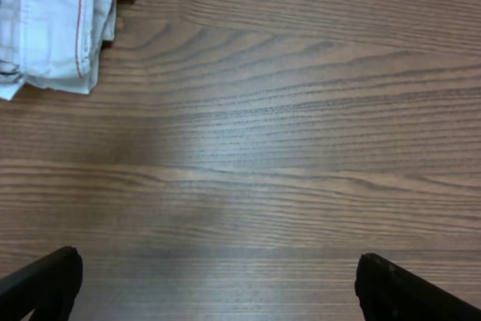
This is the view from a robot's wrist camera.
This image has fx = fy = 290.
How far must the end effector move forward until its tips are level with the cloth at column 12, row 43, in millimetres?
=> about 104 mm
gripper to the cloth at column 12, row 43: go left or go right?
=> left
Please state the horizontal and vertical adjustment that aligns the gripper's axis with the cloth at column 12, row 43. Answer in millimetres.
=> 118 mm left; 61 mm up
